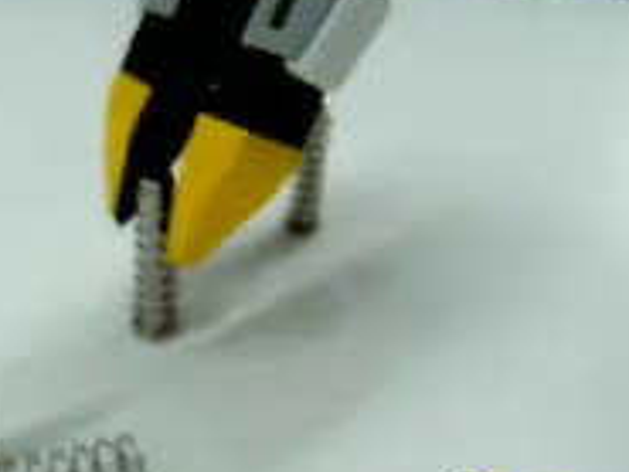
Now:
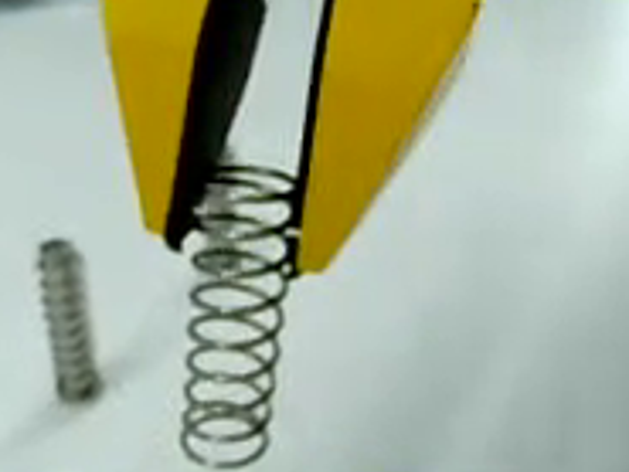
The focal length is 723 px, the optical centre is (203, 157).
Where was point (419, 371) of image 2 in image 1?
[481, 348]
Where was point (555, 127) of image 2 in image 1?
[620, 142]
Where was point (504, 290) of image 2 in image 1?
[565, 284]
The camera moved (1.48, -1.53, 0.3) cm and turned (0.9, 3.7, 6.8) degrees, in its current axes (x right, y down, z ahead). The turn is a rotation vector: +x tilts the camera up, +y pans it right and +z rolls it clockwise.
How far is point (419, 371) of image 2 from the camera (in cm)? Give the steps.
Match in image 1: (481, 348)
Lens distortion: too large to triangulate
Depth ≈ 24.1 cm
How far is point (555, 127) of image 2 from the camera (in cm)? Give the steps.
Match in image 1: (620, 142)
Lens distortion: too large to triangulate
Depth ≈ 48.1 cm
